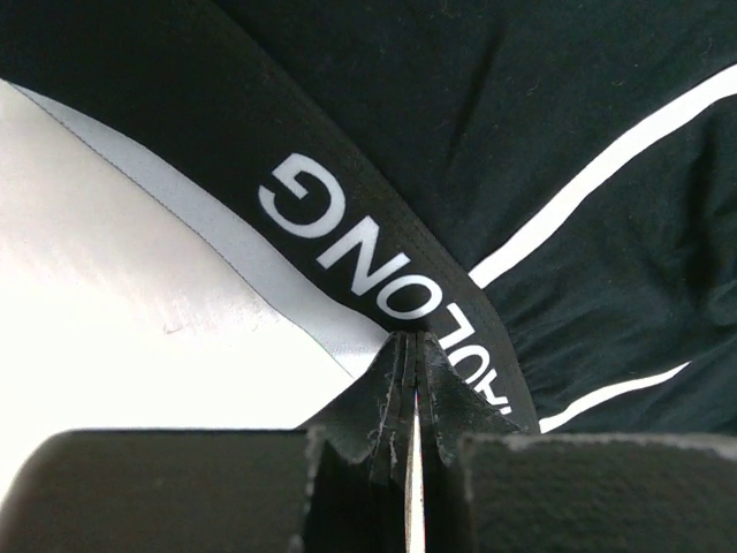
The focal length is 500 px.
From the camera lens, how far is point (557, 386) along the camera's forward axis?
0.607 feet

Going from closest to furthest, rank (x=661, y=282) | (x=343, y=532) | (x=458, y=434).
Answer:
(x=343, y=532) < (x=458, y=434) < (x=661, y=282)

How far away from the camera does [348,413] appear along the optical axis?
86 millimetres

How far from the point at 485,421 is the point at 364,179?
6.4cm

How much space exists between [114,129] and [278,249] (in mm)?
43

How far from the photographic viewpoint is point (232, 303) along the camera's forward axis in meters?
0.138

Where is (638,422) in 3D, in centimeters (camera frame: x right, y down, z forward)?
(12.6, 6.8, 22.2)

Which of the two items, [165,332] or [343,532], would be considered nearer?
[343,532]

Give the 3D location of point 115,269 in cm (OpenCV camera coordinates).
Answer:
(-5.9, -0.2, 12.5)

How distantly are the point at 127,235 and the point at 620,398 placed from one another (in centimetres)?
19.4

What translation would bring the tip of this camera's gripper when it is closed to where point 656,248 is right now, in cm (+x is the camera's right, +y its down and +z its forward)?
(8.2, -2.9, 0.9)

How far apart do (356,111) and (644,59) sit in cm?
7.5

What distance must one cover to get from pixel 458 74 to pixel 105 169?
7.9 centimetres

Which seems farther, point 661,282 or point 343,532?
point 661,282

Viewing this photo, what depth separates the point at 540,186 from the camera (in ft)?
0.434

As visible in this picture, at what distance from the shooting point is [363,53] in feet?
0.341

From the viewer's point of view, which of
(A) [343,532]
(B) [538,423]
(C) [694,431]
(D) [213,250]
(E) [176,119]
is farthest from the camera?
(C) [694,431]

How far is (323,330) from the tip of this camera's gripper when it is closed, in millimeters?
27

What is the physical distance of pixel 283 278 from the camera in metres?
0.134

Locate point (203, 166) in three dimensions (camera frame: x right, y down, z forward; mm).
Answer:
(-36, -24, 113)

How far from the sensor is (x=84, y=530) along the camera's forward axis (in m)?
0.032

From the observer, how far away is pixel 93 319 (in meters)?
0.132

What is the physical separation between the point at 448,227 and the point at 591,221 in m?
0.047

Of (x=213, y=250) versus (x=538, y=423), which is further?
(x=538, y=423)

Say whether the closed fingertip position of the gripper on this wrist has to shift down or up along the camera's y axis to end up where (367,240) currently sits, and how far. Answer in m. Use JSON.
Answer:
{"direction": "up", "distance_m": 0.029}

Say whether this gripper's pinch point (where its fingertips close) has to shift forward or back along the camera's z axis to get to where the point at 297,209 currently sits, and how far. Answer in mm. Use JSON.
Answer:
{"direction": "back", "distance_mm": 27}

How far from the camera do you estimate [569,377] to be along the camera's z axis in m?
0.184
